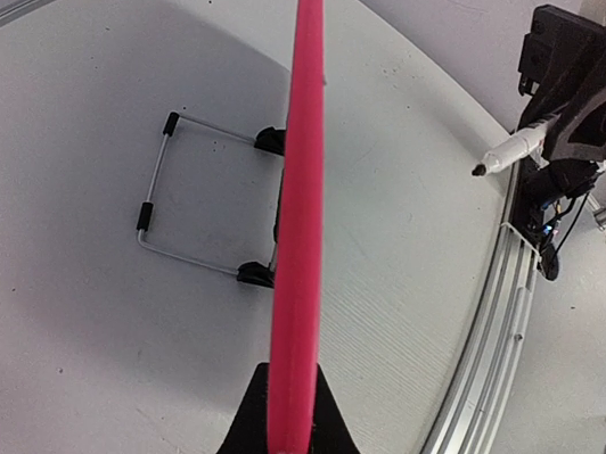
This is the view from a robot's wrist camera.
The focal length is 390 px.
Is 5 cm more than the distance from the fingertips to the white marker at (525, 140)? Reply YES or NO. NO
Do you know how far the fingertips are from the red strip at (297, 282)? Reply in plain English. Straight-line range from the fingertips to the red strip at (297, 282): 5.6 cm.
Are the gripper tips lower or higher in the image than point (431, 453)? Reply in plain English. In the image, the gripper tips appear higher than point (431, 453).
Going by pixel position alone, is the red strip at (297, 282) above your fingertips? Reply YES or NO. YES.
